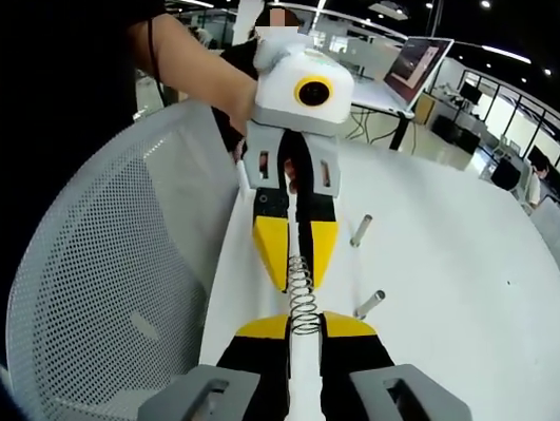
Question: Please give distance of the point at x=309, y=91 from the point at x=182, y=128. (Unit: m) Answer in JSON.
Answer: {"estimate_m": 0.202}

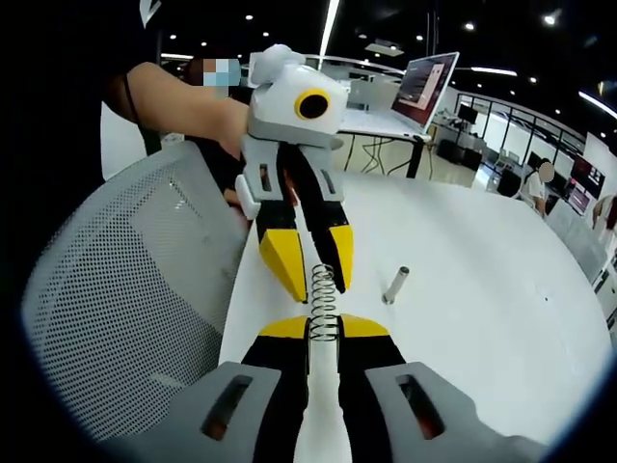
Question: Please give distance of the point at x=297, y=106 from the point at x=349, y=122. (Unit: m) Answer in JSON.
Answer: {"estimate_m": 0.378}

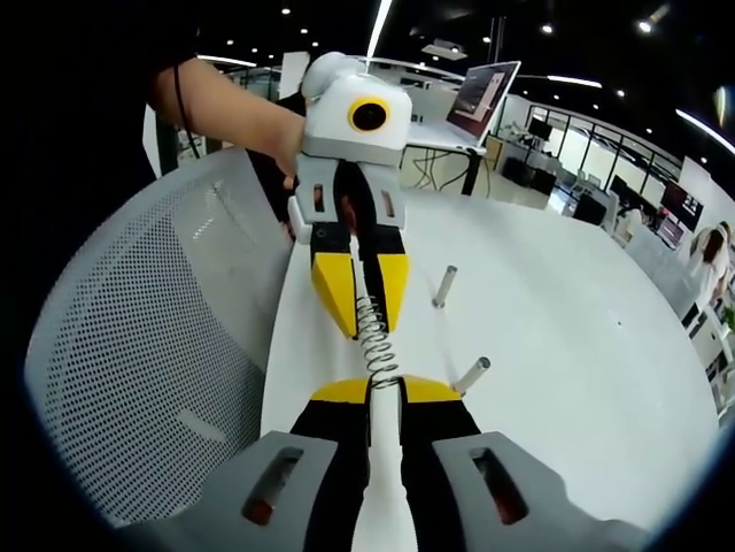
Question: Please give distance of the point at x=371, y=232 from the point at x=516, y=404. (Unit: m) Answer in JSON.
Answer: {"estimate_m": 0.220}

